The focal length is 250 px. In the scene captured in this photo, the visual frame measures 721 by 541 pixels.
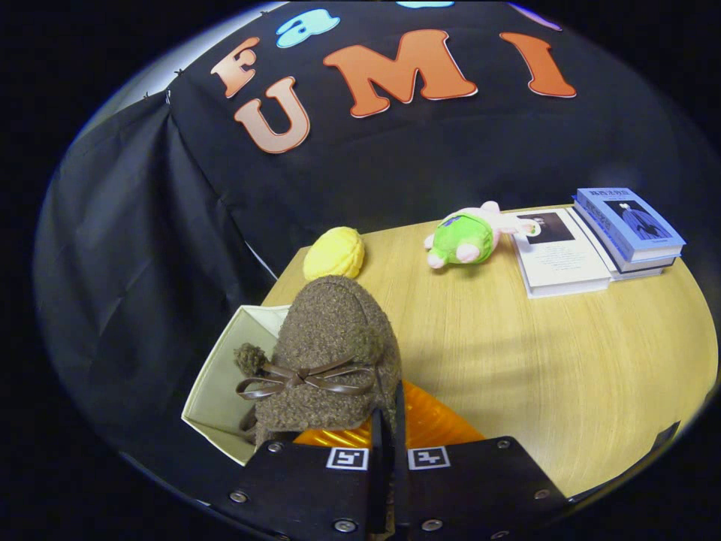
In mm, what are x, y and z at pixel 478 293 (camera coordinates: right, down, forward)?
(218, 48, 421)

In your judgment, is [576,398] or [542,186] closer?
[576,398]

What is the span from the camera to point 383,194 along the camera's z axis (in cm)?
77.7

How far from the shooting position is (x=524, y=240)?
1.382 ft

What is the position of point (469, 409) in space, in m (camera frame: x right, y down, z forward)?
(0.146, 0.222, 0.267)

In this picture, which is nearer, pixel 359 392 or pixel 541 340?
pixel 359 392

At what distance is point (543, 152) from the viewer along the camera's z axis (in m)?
0.478

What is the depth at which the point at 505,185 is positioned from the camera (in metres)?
0.609

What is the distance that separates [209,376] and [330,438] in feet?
1.074

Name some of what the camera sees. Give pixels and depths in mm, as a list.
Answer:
- cream storage box (221, 376): 312 mm
- open booklet (564, 258): 340 mm
- brown fuzzy shoe (330, 346): 131 mm
- wooden table (541, 361): 266 mm
- orange insole (431, 424): 86 mm
- yellow plush ball (334, 254): 586 mm

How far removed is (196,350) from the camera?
0.808m

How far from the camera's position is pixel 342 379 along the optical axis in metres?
0.114

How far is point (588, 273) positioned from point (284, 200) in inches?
38.89

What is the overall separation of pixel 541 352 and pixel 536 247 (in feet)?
0.790

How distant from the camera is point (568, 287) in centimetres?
31.4

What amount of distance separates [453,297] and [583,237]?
333mm

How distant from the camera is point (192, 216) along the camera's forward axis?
86.0cm

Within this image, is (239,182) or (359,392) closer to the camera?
(359,392)
